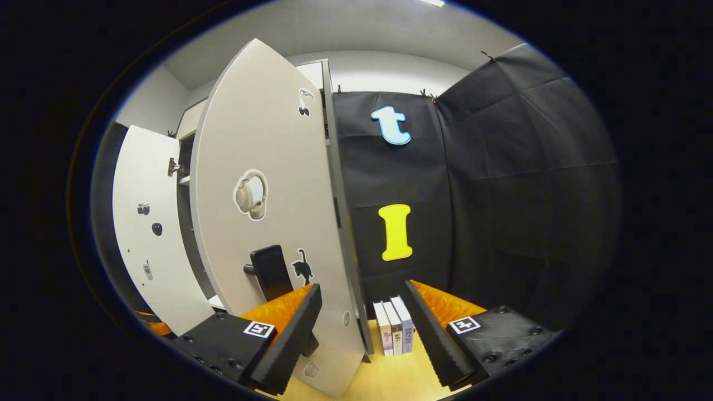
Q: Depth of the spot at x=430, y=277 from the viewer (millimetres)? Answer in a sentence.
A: The distance from the camera to the spot at x=430, y=277 is 885 millimetres.
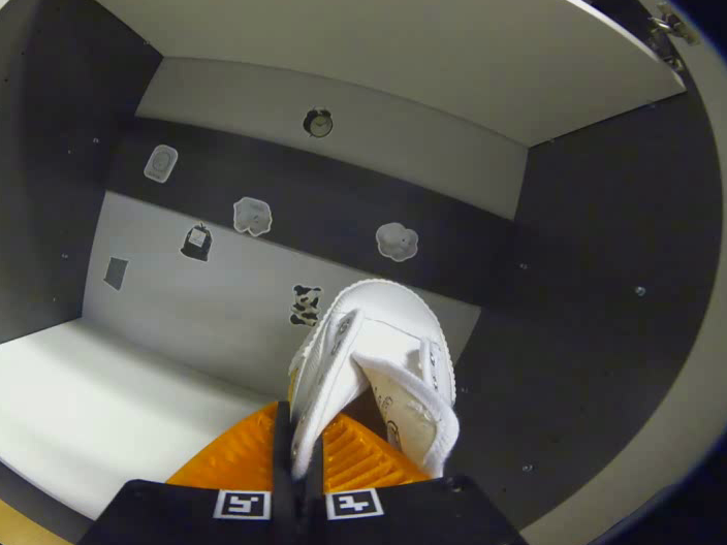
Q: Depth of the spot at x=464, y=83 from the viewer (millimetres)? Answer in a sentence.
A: The distance from the camera to the spot at x=464, y=83 is 259 millimetres.
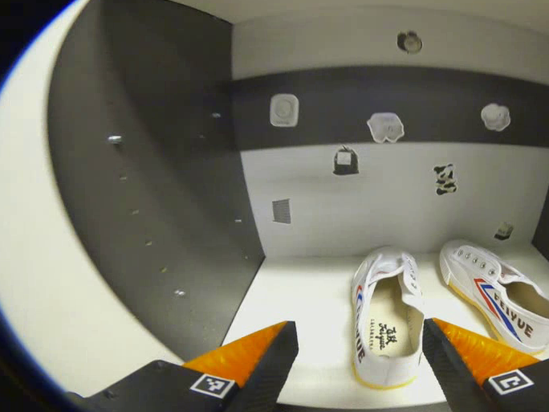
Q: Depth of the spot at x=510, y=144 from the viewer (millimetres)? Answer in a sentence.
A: The distance from the camera to the spot at x=510, y=144 is 234 millimetres.
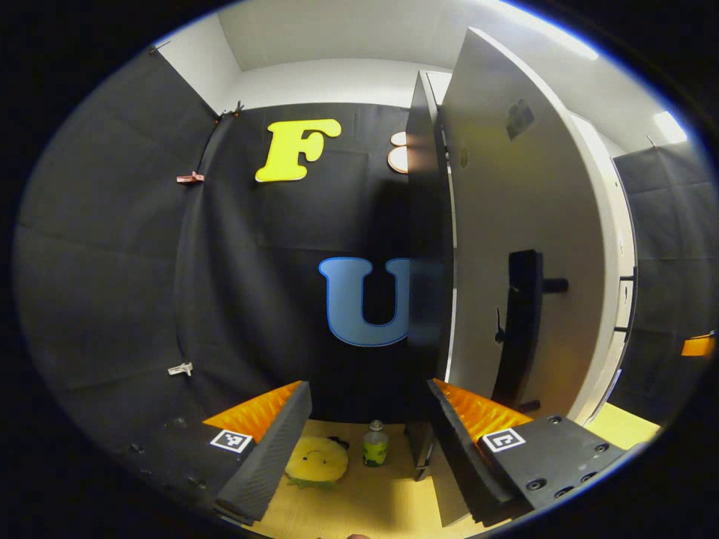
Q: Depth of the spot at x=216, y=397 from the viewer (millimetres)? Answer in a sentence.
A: The distance from the camera to the spot at x=216, y=397 is 618 millimetres.
